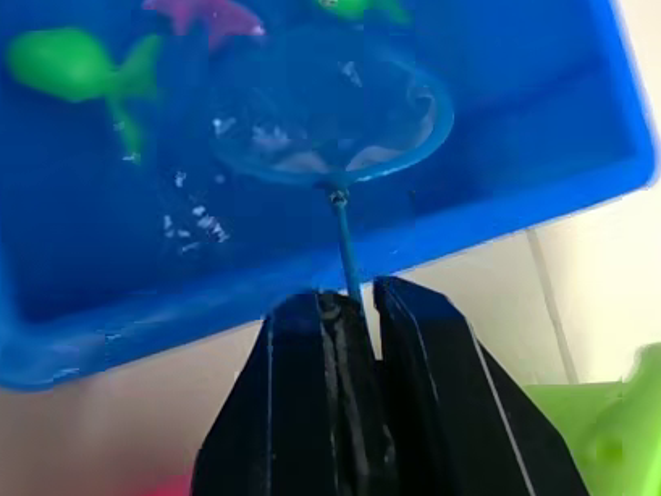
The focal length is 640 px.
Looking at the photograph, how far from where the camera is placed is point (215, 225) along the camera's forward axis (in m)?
0.195

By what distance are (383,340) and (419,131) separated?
0.362 feet

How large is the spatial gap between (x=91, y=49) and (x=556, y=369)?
0.241 metres

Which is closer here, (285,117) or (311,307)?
(311,307)

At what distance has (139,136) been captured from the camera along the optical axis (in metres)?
0.188

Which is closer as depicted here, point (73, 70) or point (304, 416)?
point (304, 416)

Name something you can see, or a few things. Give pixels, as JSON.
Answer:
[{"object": "small round blue-rimmed scoop net", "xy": [332, 118]}]

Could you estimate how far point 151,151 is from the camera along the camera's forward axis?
18.9 centimetres

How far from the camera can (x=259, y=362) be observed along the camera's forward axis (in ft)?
0.228

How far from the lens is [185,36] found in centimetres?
19.9

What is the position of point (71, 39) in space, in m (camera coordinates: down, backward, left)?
(-0.056, -0.168, 0.069)

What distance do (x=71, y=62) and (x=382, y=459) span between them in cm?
14.6

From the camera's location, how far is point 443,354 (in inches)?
2.72

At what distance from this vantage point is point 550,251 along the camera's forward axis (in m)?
0.305

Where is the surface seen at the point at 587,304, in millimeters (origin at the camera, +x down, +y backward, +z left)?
(28, -317, -127)

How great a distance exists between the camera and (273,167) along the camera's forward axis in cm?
17.1

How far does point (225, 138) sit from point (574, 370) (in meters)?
0.215
